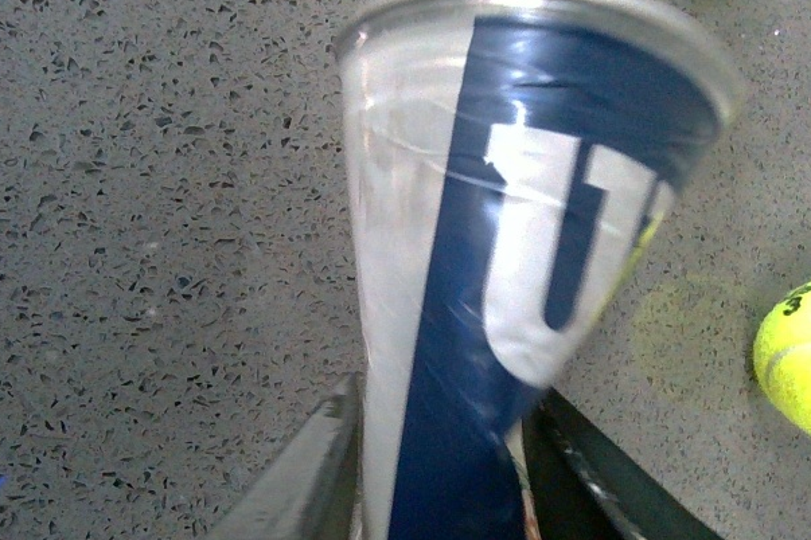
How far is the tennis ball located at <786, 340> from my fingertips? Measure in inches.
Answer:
Around 6.9 inches.
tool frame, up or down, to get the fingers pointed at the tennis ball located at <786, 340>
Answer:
Down.
